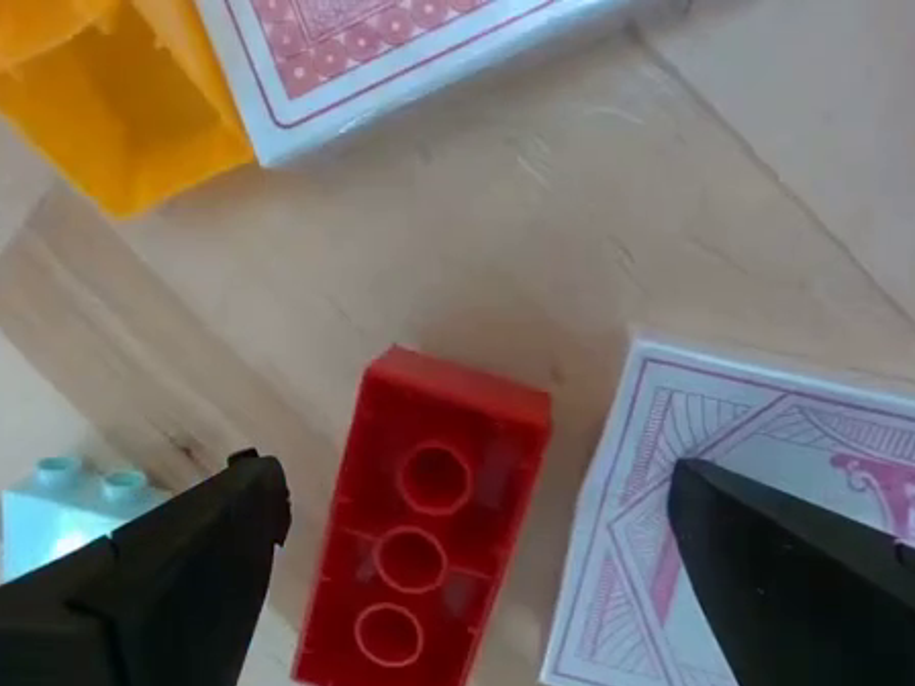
Moving rightward in the image from the pink-backed card at pixel (897, 480), is the gripper heading away from or toward the light blue brick at pixel (70, 519)?
(A) toward (B) away from
B
From the camera's view, to sweep the orange brick at pixel (113, 82) away from the gripper, do you sweep to the left?
(A) no (B) yes
B
Suppose the orange brick at pixel (113, 82) got nudged directly toward the red brick at pixel (421, 542). Would it move to the right or left in the image?
(A) right (B) left
A
In this frame rotated by 180 degrees, is the light blue brick at pixel (70, 519) to the left or right of the pink-backed card at pixel (897, 480)?
(A) left (B) right
B
